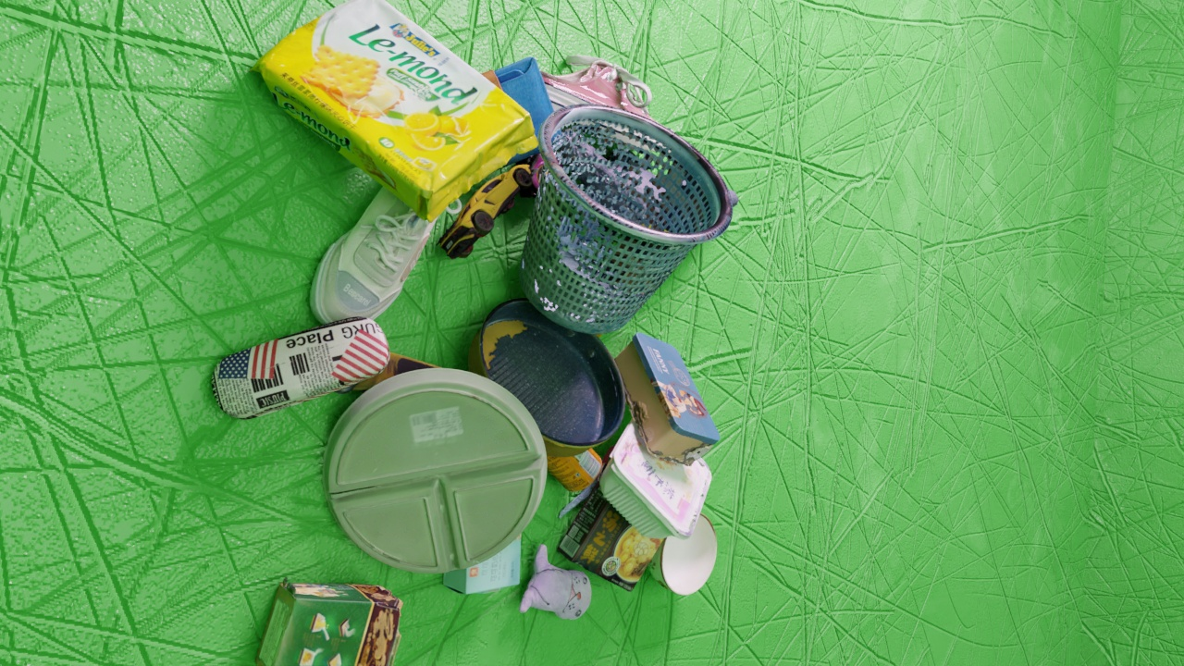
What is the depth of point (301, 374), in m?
0.778
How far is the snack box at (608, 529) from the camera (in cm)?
109.5
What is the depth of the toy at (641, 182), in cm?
112.5
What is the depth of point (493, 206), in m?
0.927
